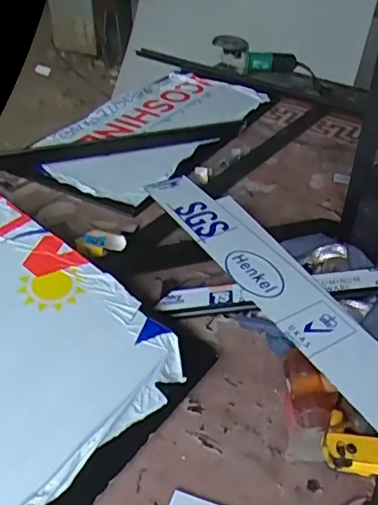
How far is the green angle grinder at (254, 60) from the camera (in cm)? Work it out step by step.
Endpoints: (212, 43), (294, 70)
True size ≈ 27.7 cm
Size in pixels = √((294 − 212)² + (70 − 43)²) = 86 px
Focal length ≈ 500 px
Depth = focal length × true size ÷ size in pixels = 500 × 27.7 ÷ 86 = 161.0 cm
